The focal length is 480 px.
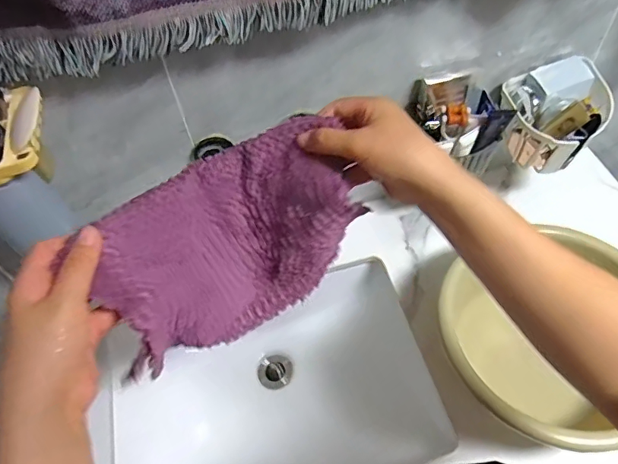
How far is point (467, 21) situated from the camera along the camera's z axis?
0.585 m

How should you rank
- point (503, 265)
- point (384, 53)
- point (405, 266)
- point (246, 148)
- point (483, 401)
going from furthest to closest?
1. point (405, 266)
2. point (384, 53)
3. point (483, 401)
4. point (246, 148)
5. point (503, 265)

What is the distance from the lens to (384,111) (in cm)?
36.9

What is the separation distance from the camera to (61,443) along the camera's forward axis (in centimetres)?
28.2

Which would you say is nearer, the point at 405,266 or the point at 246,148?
the point at 246,148

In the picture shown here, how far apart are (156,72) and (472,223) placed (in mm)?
382

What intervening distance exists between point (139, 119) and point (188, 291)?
0.287 metres

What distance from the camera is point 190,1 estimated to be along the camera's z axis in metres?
0.453

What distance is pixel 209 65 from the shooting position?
0.549m

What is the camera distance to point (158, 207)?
0.383 m

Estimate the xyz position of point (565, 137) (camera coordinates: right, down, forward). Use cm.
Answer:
(34.9, -12.9, 64.2)

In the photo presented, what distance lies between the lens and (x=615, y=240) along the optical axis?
788mm

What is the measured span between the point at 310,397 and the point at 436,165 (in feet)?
1.891

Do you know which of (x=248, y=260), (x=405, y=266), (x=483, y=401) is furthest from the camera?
(x=405, y=266)

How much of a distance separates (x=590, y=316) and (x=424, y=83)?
1.346 ft

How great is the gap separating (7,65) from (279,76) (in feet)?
0.902

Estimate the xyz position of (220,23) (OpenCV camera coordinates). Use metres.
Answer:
(-0.085, -0.200, 0.469)

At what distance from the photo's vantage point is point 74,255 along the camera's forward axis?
320 millimetres

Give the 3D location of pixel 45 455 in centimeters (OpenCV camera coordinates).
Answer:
(-14.5, 12.3, 27.3)

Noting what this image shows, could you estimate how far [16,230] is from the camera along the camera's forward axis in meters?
0.513

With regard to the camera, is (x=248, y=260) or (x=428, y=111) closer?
(x=248, y=260)

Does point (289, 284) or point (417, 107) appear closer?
point (289, 284)

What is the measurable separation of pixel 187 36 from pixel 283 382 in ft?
1.864
